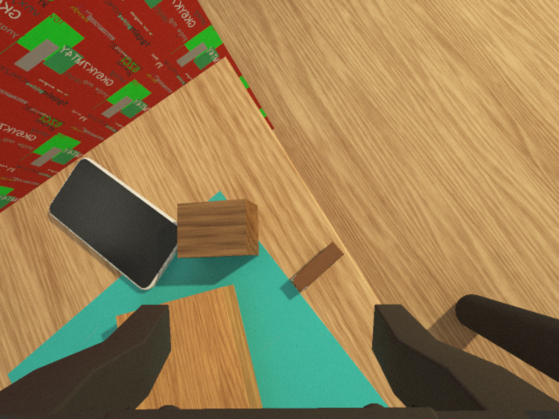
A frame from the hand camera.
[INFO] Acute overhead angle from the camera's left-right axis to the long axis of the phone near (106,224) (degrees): 34°
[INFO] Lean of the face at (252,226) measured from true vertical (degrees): 0°
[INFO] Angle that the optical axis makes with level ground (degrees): 76°
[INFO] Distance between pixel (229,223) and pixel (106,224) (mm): 157 mm
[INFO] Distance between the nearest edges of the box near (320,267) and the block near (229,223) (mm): 41 mm
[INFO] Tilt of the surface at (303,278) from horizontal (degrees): 0°
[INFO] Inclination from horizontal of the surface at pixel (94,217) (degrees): 0°
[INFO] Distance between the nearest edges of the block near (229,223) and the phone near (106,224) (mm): 11 mm
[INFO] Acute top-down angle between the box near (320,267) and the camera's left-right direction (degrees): 42°
